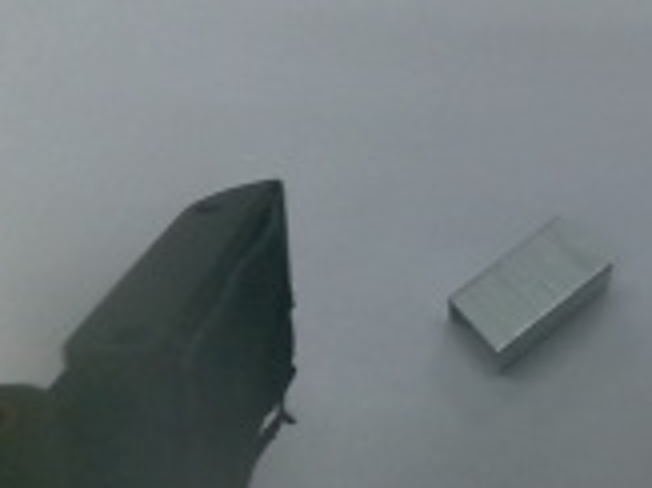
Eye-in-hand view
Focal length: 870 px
**Question:** How far is the staple block at (530, 290) from me, looking through this camera? Round it. Answer in a sentence.
**Answer:** The distance from the camera to the staple block at (530, 290) is 13 centimetres.

**Question:** In three-dimensional space, how far apart are the staple block at (530, 290) and the spot at (14, 198)? Round it. Answer in a sentence.
**Answer:** A straight line from the staple block at (530, 290) to the spot at (14, 198) would be 10 centimetres long.

**Question:** How far is it from the spot at (386, 66) over to the spot at (586, 110)? Round it. Answer in a sentence.
**Answer:** The real-world distance between the spot at (386, 66) and the spot at (586, 110) is approximately 4 centimetres.

